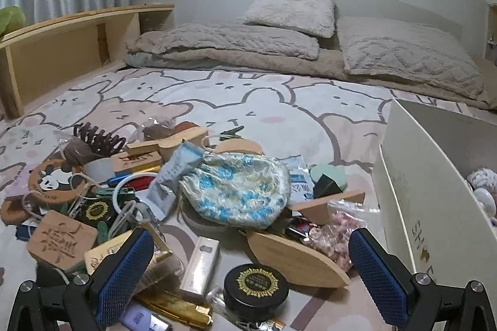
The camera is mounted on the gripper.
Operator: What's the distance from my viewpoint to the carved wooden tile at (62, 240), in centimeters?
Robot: 17 cm, roughly.
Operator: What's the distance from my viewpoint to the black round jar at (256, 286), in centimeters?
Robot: 15 cm, roughly.
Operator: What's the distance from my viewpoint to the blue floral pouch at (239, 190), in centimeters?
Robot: 22 cm, roughly.
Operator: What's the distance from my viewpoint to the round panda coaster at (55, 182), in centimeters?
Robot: 22 cm, roughly.
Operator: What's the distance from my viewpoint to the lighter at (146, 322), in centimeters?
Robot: 13 cm, roughly.
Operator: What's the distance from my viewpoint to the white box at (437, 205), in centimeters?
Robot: 12 cm, roughly.
